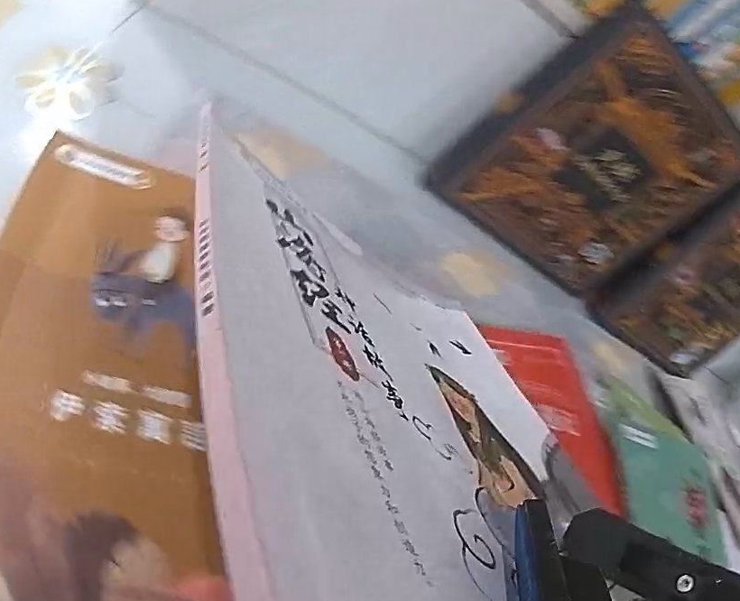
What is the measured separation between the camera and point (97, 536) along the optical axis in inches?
6.65

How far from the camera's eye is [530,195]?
44.2 cm

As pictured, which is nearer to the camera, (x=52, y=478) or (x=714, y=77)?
(x=52, y=478)

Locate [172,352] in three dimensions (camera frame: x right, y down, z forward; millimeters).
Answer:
(-85, 20, 229)

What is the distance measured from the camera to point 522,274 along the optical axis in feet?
1.571

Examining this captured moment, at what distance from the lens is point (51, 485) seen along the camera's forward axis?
0.169 metres

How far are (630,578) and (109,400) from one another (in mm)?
195

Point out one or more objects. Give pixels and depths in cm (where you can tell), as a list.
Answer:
- green book [670,486]: 38.2 cm
- grey book [346,450]
- brown book [66,387]: 19.2 cm

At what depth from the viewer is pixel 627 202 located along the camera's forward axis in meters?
0.437

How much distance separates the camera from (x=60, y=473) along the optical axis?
6.80 inches

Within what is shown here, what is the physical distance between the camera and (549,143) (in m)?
0.408

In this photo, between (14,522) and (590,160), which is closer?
(14,522)

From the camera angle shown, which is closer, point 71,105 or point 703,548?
point 71,105

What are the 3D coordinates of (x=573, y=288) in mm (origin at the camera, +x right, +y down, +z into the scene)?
(193, -14, 507)

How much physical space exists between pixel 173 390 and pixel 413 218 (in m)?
0.248

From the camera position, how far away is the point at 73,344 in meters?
0.205

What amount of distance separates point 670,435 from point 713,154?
0.249 m

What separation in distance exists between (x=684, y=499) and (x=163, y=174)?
1.468 ft
